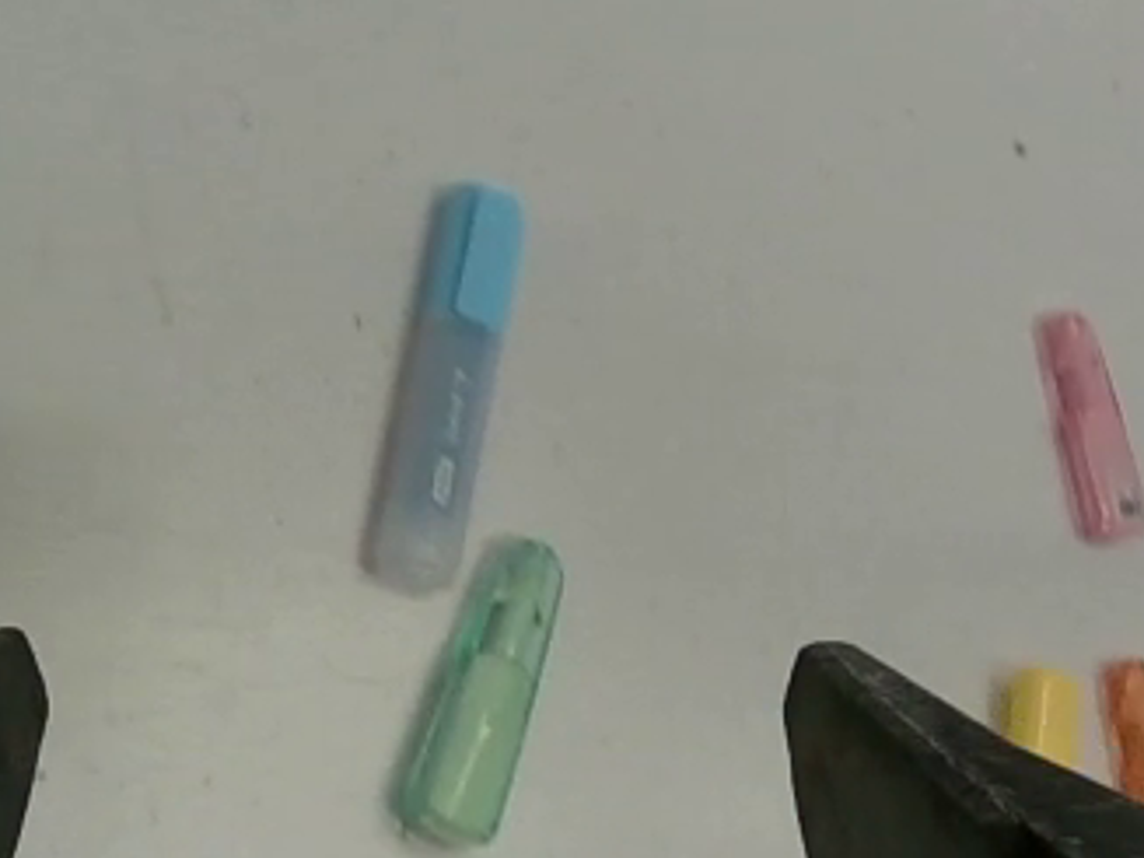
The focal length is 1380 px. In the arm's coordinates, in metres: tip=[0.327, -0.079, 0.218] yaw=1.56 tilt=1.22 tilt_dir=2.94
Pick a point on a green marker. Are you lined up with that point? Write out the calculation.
Green marker: pixel (456, 789)
Going straight down, the gripper lands at: (39, 797)
Gap right in the image ≈ 0.101 m
Gap up in the image ≈ 0.006 m
Image right, in the arm's axes = (cos(yaw), sin(yaw)) = (cos(1.56), sin(1.56)) = (0.011, 1.000)
Image up, in the arm's axes = (-sin(yaw), cos(yaw)) = (-1.000, 0.011)
Move = gap right · image right + gap up · image up = 0.101 · (0.011, 1.000) + 0.006 · (-1.000, 0.011) = (-0.005, 0.101) m
New position = tip + move = (0.327, -0.079) + (-0.005, 0.101) = (0.322, 0.022) m
Length of the move = √((-0.005)² + 0.101²) = 0.101 m
Lined up (within 0.02 m)? 0.101 ≥ 0.02, so no
